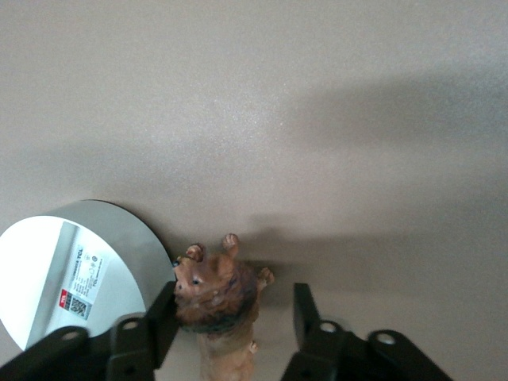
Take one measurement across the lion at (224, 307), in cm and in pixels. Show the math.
Real size ≈ 3.7 cm
Opposite edges: (177, 309), (258, 306)
Size in the image = sqrt((258 - 177)^2 + (309 - 306)^2) = 81 px
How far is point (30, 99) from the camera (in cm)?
20.6
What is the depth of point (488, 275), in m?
0.16
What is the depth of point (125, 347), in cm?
9.9
